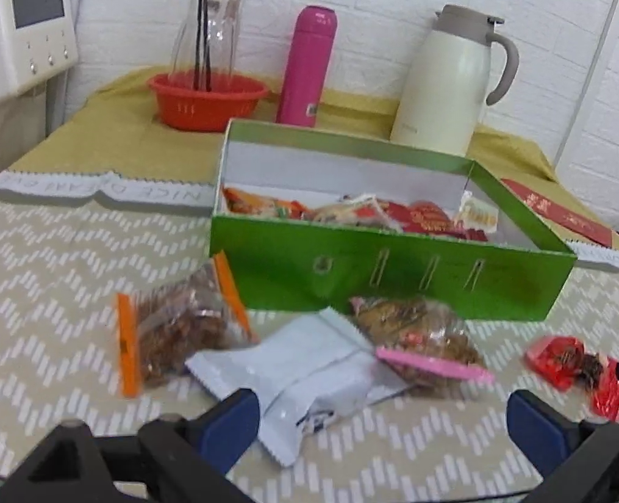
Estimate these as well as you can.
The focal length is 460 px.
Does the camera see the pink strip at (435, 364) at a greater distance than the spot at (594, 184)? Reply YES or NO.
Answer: NO
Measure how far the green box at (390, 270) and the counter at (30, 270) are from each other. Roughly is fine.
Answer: 27 centimeters
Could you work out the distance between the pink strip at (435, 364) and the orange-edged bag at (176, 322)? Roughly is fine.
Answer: 14 centimeters
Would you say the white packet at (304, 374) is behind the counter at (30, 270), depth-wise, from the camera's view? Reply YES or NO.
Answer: NO
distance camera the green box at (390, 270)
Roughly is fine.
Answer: 30 centimeters
